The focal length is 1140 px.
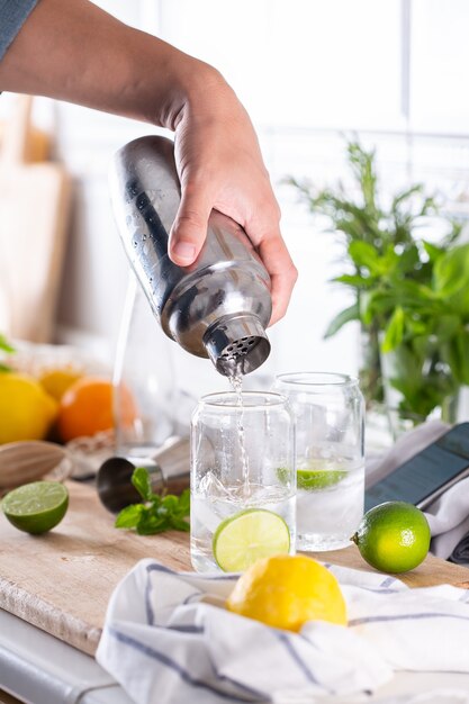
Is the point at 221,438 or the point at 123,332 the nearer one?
the point at 221,438

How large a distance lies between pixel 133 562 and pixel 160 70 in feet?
1.70

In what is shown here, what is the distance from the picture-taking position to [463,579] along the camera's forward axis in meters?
1.10

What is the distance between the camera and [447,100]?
2.16 meters

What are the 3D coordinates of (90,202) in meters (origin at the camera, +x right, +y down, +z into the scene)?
(-0.49, -0.50, 3.84)

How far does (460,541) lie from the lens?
1207 millimetres

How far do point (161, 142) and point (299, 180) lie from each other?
60.9 inches

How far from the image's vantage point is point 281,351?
9.41 ft

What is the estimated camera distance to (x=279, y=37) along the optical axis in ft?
8.71

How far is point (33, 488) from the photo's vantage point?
1.27m

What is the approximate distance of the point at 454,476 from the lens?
1263mm

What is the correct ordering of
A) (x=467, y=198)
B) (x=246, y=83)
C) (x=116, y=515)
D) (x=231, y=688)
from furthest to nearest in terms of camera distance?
(x=246, y=83) → (x=467, y=198) → (x=116, y=515) → (x=231, y=688)

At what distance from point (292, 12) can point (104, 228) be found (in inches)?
54.2

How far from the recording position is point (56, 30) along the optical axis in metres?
1.23

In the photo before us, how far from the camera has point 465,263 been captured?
5.34 feet

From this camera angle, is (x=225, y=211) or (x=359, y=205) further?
(x=359, y=205)

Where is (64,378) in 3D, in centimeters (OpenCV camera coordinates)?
(-26, 4, 176)

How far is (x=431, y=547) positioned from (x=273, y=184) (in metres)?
1.77

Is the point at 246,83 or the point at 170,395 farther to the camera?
the point at 246,83

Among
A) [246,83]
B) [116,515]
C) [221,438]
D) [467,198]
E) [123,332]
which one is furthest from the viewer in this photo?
[246,83]

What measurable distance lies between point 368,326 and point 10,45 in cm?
73

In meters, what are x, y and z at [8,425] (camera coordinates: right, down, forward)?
(-0.32, 0.10, 1.60)

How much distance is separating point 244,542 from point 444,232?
54.0 inches
